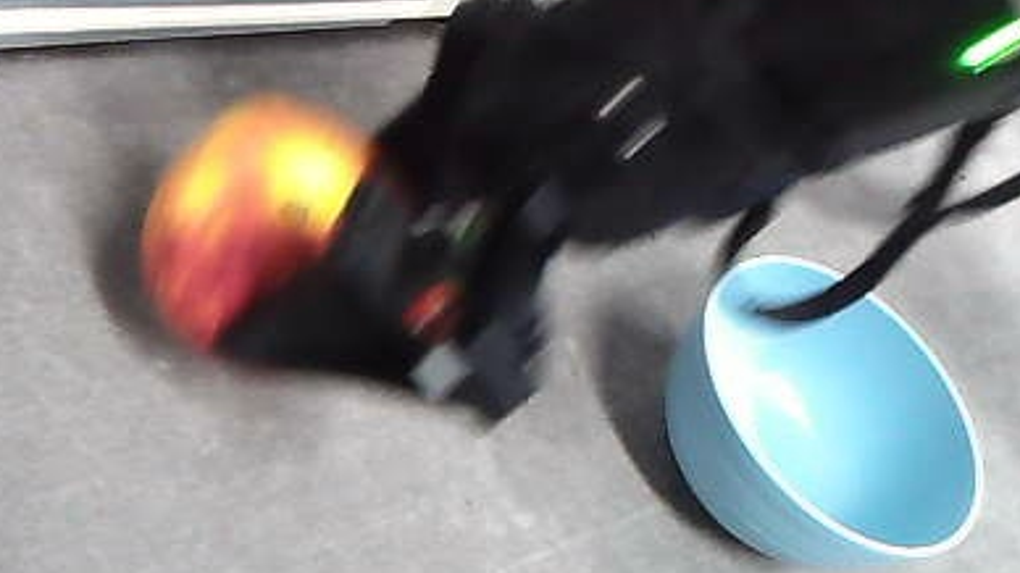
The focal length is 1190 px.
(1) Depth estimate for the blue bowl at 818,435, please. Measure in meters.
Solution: 0.486m
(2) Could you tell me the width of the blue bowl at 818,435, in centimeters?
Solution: 11.8cm
